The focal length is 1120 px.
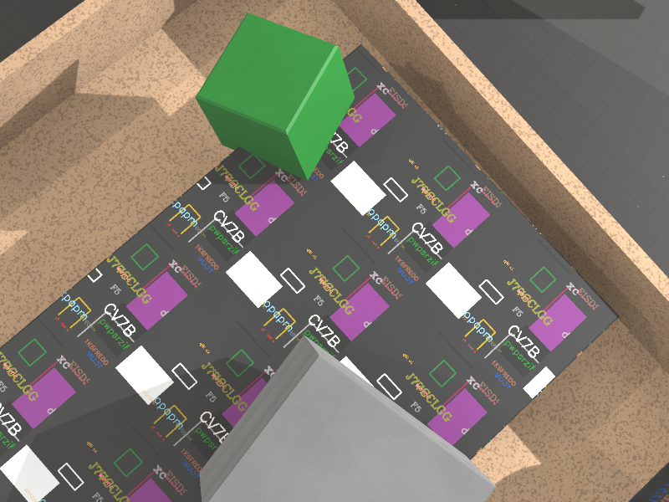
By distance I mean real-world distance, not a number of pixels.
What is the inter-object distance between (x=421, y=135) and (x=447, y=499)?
0.625ft

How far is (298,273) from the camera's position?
56.0 cm

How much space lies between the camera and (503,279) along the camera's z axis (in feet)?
1.862

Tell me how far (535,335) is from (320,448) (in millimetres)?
141

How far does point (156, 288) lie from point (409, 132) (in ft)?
0.498

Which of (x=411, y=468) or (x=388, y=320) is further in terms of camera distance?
(x=388, y=320)

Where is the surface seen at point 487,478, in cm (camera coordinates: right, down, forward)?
(6.8, 10.1, 49.6)

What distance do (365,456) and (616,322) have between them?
0.679 ft

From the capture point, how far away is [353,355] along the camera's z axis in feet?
1.818

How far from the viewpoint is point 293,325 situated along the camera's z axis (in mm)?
555

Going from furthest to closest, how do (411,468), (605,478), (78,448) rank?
(605,478), (78,448), (411,468)

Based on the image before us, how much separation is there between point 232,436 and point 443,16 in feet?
0.938

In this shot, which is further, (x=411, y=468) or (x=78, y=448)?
(x=78, y=448)

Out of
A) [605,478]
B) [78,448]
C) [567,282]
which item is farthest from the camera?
[605,478]

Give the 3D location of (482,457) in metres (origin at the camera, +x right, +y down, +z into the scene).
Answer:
(0.080, 0.111, 0.604)

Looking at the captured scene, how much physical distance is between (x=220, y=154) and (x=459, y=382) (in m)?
0.188

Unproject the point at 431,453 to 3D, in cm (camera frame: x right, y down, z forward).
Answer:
(4.2, 8.8, 48.8)

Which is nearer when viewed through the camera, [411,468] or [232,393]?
[411,468]

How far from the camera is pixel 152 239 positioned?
55.9 centimetres

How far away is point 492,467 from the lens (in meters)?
0.603

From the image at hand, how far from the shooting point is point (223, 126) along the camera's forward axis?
556mm

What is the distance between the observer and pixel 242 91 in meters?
0.534

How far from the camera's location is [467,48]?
2.149ft
